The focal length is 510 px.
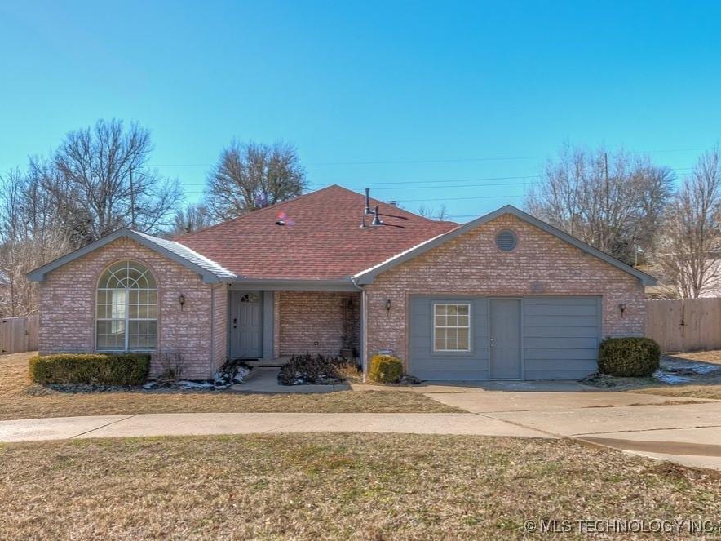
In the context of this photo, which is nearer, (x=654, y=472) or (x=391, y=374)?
(x=654, y=472)

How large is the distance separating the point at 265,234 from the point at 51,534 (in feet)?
44.5

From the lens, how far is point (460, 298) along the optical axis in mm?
13003

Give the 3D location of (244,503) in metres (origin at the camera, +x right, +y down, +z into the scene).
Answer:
(-1.07, 2.15, 4.70)

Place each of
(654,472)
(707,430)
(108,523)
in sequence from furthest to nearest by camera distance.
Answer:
(707,430), (654,472), (108,523)

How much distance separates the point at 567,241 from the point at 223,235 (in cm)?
1062

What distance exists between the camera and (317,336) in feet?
52.9

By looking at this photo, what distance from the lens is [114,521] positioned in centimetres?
433

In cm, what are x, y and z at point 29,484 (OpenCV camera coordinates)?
(-341, 221, 521)

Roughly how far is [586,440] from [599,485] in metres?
2.00

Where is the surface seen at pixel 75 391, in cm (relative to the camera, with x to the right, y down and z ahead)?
(-626, 265, 1110)

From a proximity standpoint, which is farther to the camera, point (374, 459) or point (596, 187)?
point (596, 187)

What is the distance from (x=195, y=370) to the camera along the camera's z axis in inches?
472

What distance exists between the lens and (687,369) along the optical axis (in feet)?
46.3

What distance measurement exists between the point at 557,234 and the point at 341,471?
9.55 meters

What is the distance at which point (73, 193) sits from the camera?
32320 mm

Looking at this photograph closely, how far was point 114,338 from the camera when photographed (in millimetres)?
12096

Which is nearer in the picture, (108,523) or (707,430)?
(108,523)

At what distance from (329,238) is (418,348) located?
5775 mm

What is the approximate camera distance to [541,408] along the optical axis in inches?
376

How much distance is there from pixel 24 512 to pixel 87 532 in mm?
880

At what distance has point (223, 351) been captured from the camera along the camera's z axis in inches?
556

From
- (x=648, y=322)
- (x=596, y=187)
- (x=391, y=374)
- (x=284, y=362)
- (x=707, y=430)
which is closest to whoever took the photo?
(x=707, y=430)
